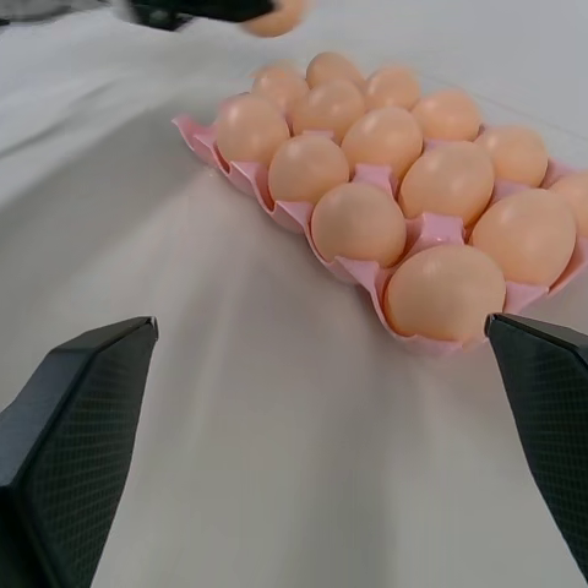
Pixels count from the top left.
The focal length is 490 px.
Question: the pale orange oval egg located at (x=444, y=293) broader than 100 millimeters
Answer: nope

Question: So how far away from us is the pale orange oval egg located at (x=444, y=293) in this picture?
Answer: Maybe 169 millimeters.

